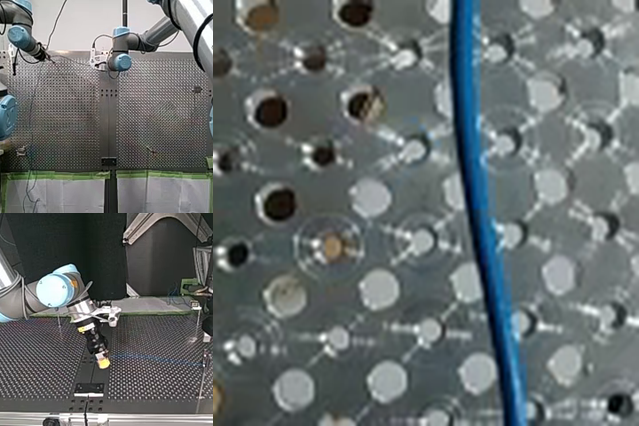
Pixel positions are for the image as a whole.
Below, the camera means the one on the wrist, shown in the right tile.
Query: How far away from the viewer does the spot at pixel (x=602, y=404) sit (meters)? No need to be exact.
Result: Roughly 0.25 m
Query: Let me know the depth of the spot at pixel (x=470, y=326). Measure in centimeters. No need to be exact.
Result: Roughly 25 cm
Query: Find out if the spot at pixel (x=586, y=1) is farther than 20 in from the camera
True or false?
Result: False
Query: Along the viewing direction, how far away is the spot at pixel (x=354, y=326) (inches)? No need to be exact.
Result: Roughly 10 in
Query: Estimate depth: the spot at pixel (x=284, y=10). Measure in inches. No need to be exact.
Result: Roughly 10 in
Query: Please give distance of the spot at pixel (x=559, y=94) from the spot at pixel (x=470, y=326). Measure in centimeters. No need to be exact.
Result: Roughly 5 cm
